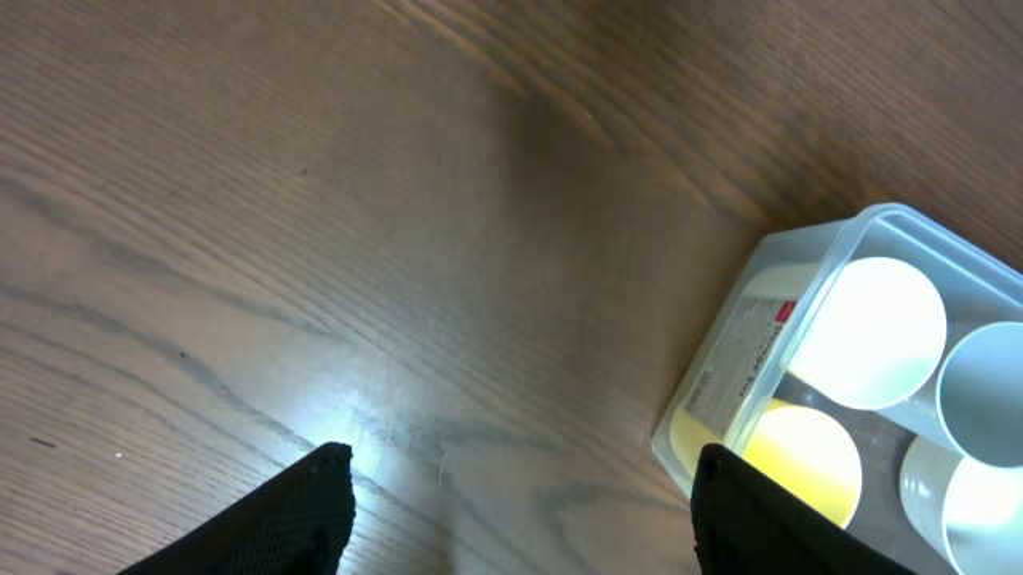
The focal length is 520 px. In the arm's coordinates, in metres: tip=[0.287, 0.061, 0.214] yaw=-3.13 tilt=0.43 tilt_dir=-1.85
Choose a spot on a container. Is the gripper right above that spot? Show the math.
Container: at (712, 416)
Going straight down, the gripper lands at: (465, 327)
Error right in the image ≈ 0.127 m
Error up in the image ≈ -0.040 m
Image right, in the arm's axes = (cos(yaw), sin(yaw)) = (cos(-3.13), sin(-3.13)) = (-1.000, -0.012)
Image up, in the arm's axes = (-sin(yaw), cos(yaw)) = (0.012, -1.000)
Move = error right × image right + error up × image up = 0.127 × (-1.000, -0.012) + (-0.040) × (0.012, -1.000) = (-0.127, 0.038) m
New position = tip + move = (0.287, 0.061) + (-0.127, 0.038) = (0.160, 0.099) m
Length of the move = √((-0.127)² + 0.038²) = 0.133 m
Lined up (within 0.02 m)? 0.133 ≥ 0.02, so no
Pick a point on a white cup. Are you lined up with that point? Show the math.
White cup: at (961, 494)
Going straight down, the gripper lands at: (465, 327)
Error right in the image ≈ 0.305 m
Error up in the image ≈ -0.102 m
Image right, in the arm's axes = (cos(yaw), sin(yaw)) = (cos(-3.13), sin(-3.13)) = (-1.000, -0.012)
Image up, in the arm's axes = (-sin(yaw), cos(yaw)) = (0.012, -1.000)
Move = error right × image right + error up × image up = 0.305 × (-1.000, -0.012) + (-0.102) × (0.012, -1.000) = (-0.306, 0.098) m
New position = tip + move = (0.287, 0.061) + (-0.306, 0.098) = (-0.019, 0.159) m
Length of the move = √((-0.306)² + 0.098²) = 0.321 m
Lined up (within 0.02 m)? 0.321 ≥ 0.02, so no
